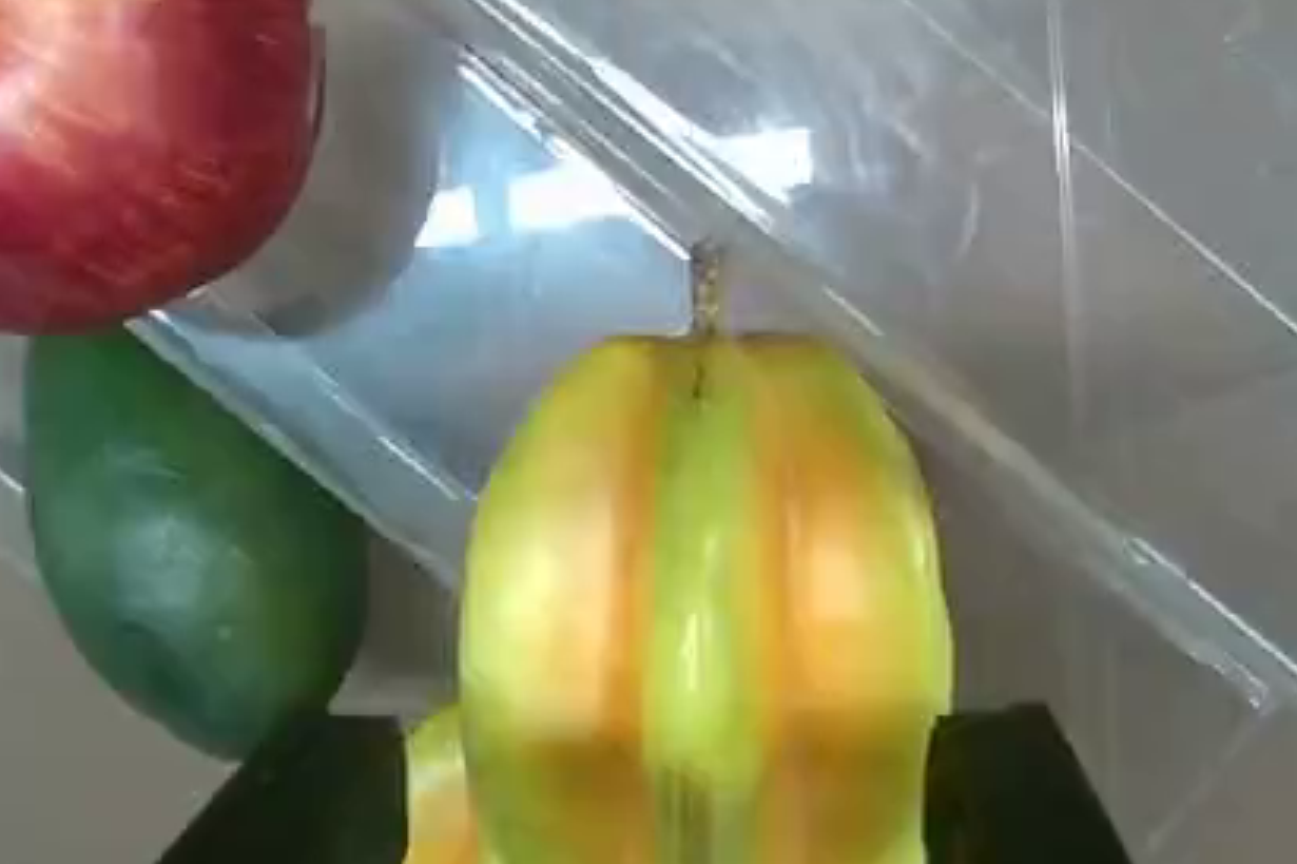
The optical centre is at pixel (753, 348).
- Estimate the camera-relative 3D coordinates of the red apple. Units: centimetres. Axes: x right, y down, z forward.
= -8.6, -3.5, 14.3
